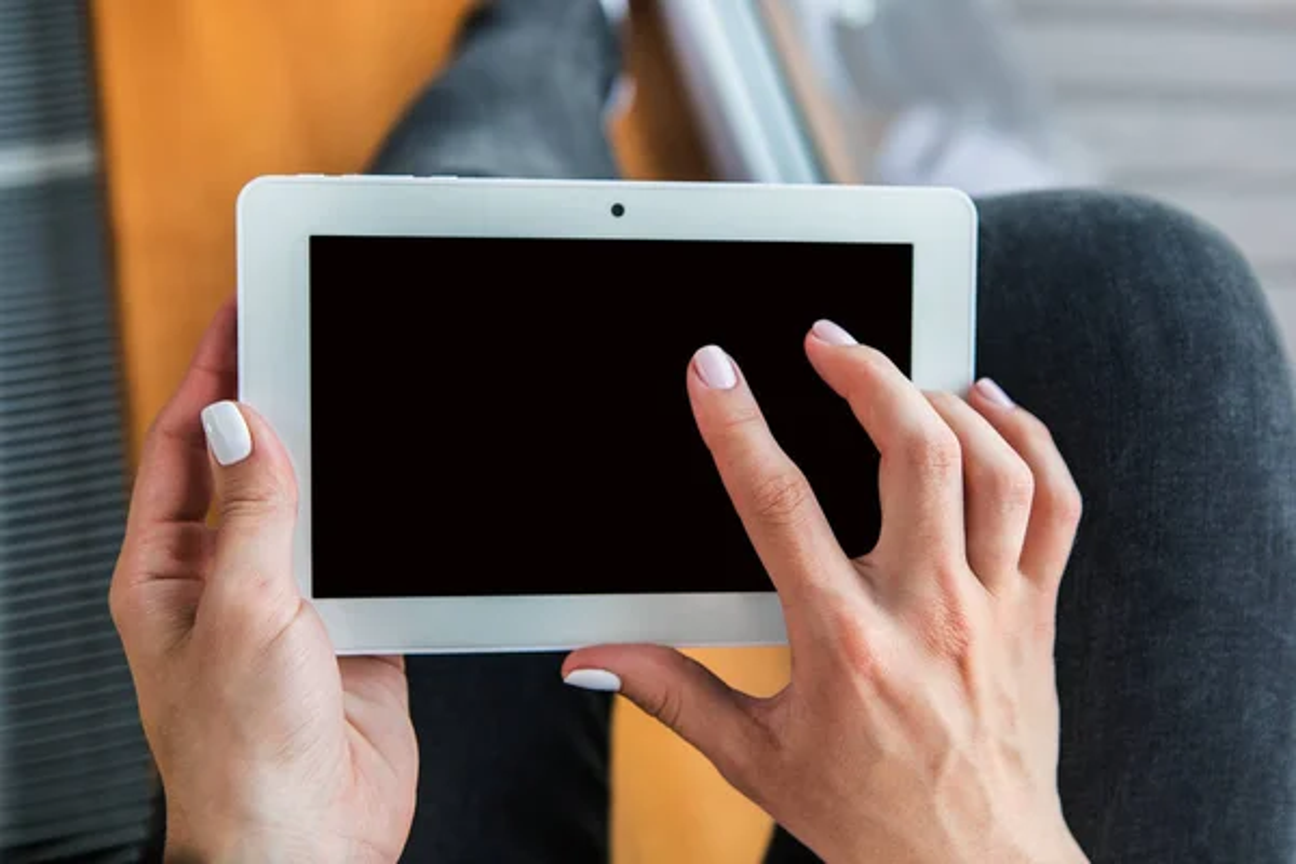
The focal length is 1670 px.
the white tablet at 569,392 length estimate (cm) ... 17.9
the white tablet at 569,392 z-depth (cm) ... 43.0
